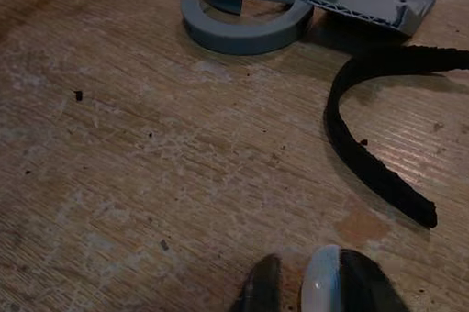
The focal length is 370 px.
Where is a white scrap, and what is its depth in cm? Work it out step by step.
Pixel: (320, 308)
Endpoints: (300, 311), (342, 307)
Span in pixels = √((342 - 300)² + (311 - 307)²) = 42 px
Real span ≈ 1.1 cm
Distance from the camera = focal length × real span / span in pixels = 370 × 1.1 / 42 = 9.7 cm
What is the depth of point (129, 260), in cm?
11.6
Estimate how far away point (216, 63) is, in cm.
16.7
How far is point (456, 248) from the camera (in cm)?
11.8
